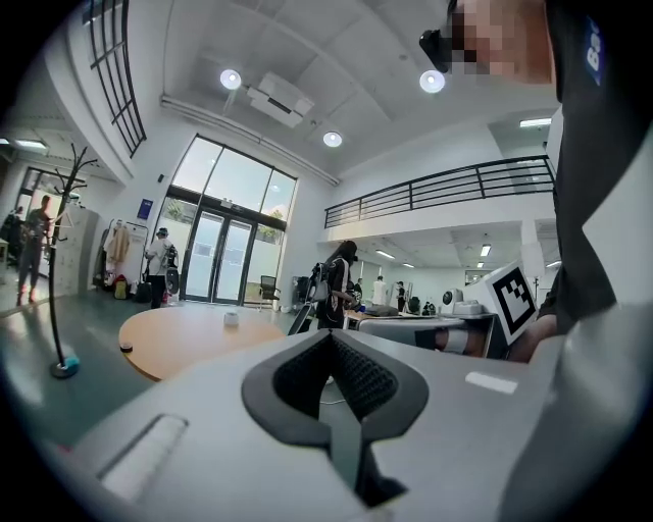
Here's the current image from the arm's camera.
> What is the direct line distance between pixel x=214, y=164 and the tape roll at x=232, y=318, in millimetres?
4378 millimetres
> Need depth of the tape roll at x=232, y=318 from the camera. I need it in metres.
0.914 metres
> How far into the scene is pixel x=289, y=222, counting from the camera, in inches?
175.5 inches
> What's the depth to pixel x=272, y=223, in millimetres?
4319 millimetres
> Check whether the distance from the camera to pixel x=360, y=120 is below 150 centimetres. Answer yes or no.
No
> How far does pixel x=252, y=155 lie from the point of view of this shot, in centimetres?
377.8 centimetres
